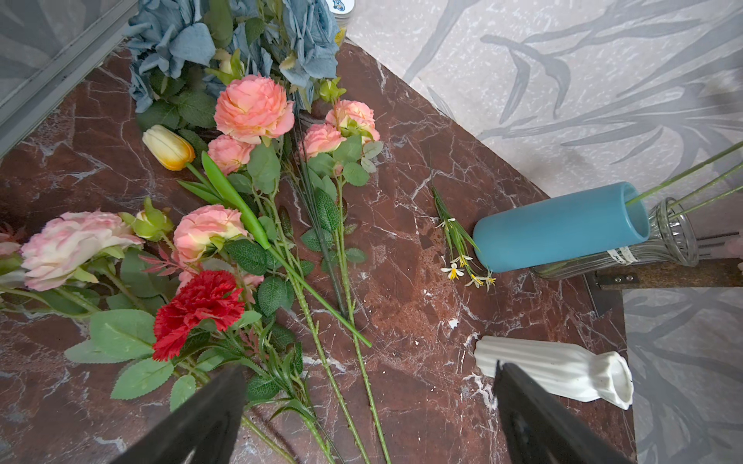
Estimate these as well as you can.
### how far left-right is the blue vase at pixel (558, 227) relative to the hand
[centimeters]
That's 26.0 centimeters right.

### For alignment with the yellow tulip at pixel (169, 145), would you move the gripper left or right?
Left.

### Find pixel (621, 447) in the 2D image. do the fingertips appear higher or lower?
In the 2D image, the fingertips appear higher than pixel (621, 447).

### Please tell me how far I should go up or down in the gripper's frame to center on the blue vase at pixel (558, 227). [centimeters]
In the gripper frame, the vertical correction needed to align with the blue vase at pixel (558, 227) is 6.9 centimeters down.

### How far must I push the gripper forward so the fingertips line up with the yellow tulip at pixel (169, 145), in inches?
8.1 inches more.

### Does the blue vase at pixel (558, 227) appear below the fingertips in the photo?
No.

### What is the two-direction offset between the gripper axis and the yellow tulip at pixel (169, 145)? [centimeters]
The gripper should go 20.1 centimeters left and 4.2 centimeters up.

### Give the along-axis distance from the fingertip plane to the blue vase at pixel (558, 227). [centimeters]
That'd be 25.9 centimeters.

